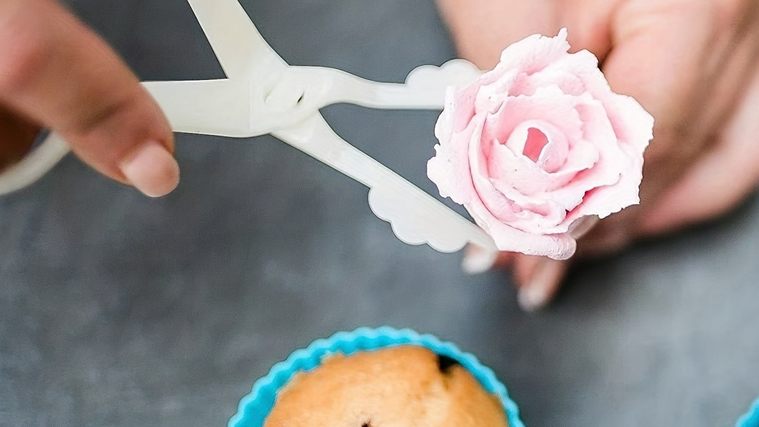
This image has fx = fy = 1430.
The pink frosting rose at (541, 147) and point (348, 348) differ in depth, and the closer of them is the pink frosting rose at (541, 147).
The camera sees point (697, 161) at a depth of 14 in.
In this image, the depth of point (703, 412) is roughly 14 in.
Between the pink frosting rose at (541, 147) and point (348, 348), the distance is 4 in.
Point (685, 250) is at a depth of 14 in.
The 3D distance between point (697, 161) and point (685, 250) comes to 1 in.
